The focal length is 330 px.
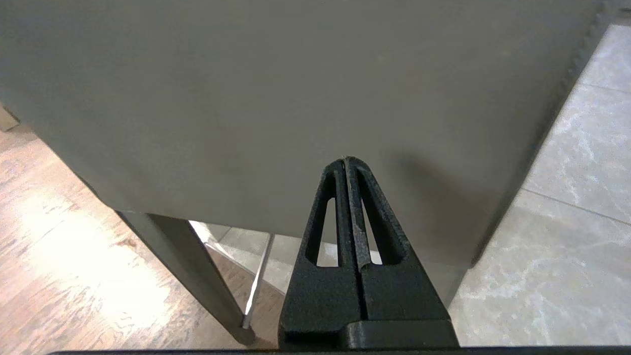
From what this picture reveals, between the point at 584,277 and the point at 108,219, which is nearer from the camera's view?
the point at 584,277

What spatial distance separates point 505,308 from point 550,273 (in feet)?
0.516

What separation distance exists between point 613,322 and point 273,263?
789mm

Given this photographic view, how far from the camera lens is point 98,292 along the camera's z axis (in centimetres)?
88.1

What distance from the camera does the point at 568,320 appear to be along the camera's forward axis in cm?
70.9

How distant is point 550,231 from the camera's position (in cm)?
85.4

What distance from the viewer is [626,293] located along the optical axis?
733 mm

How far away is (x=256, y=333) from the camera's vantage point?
76.7 centimetres

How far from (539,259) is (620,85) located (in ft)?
2.929

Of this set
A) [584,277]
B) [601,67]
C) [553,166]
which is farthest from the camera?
[601,67]

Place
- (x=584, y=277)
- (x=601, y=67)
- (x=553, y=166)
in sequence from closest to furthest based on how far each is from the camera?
1. (x=584, y=277)
2. (x=553, y=166)
3. (x=601, y=67)

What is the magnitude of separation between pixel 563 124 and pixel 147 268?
140.9 centimetres

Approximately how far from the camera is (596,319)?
2.309 ft

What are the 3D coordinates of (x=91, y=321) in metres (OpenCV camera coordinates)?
(-0.572, 0.369, 0.829)

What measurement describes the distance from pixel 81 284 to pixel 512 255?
1163mm

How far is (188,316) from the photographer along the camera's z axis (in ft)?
2.645

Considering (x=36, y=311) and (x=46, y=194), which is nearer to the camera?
(x=36, y=311)

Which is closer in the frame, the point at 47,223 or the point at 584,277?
the point at 584,277

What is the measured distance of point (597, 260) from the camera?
2.590 feet

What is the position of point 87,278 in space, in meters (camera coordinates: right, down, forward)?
(-0.641, 0.285, 0.914)

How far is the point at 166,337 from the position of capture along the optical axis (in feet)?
2.566

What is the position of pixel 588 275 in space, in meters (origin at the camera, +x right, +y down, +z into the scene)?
(0.659, 0.236, 0.768)

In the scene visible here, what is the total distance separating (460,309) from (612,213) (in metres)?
0.529
